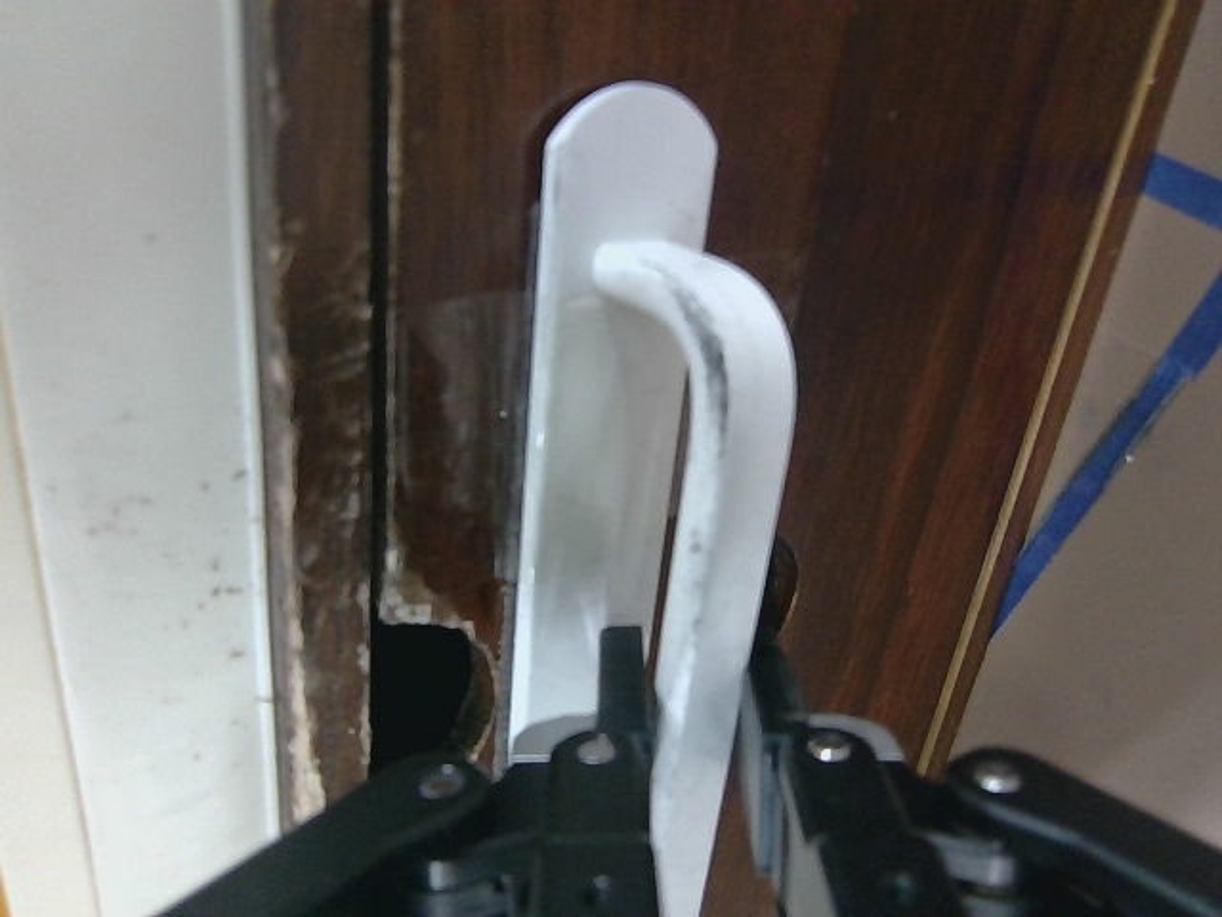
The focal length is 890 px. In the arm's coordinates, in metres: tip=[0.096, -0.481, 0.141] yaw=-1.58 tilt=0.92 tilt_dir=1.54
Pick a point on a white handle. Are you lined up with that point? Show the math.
White handle: at (716, 480)
Going straight down, the gripper lands at: (1094, 532)
Gap right in the image ≈ 0.030 m (measured parallel to the ground, though from here the point appears left of the landing spot)
Gap up in the image ≈ 0.042 m
Image right, in the arm's axes = (cos(yaw), sin(yaw)) = (cos(-1.58), sin(-1.58)) = (-0.009, -1.000)
Image up, in the arm's axes = (-sin(yaw), cos(yaw)) = (1.000, -0.009)
Move = gap right · image right + gap up · image up = 0.030 · (-0.009, -1.000) + 0.042 · (1.000, -0.009) = (0.042, -0.030) m
Target = tip + move = (0.096, -0.481) + (0.042, -0.030) = (0.138, -0.511) m
Distance to move = √(0.042² + (-0.030)²) = 0.052 m
Lined up (within 0.02 m)? 0.052 ≥ 0.02, so no
